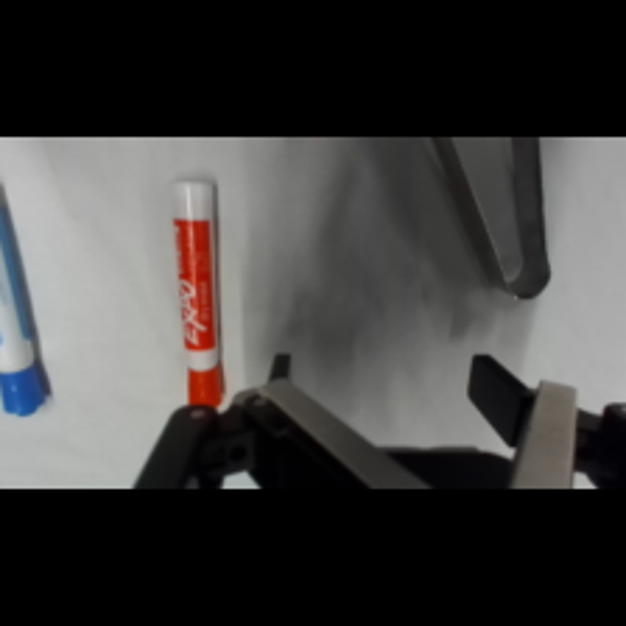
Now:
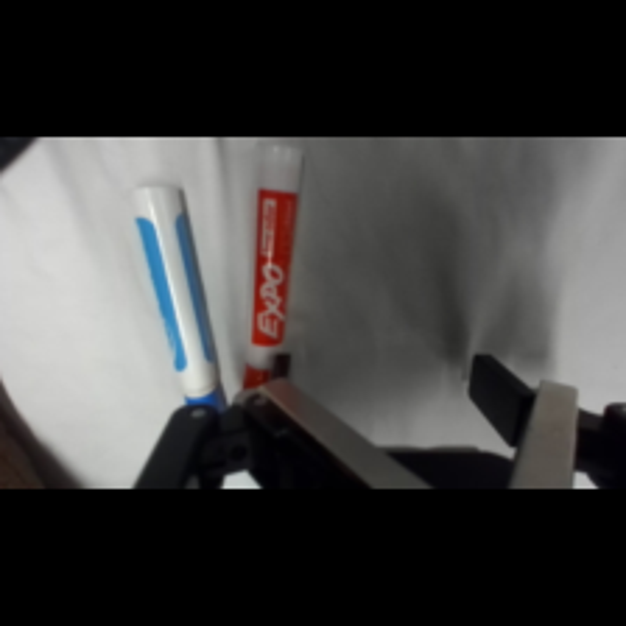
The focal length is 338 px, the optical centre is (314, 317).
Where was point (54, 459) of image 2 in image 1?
out of view
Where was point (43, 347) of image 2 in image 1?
out of view
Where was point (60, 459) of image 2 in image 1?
out of view
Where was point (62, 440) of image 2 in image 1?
out of view
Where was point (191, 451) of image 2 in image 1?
on the gripper
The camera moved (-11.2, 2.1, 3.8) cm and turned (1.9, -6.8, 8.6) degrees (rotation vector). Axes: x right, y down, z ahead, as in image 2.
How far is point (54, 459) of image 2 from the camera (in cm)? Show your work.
In image 1: out of view, so can't triangulate
Estimated depth ≈ 19.0 cm
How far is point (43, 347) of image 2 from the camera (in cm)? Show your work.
In image 1: out of view, so can't triangulate
Estimated depth ≈ 16.8 cm
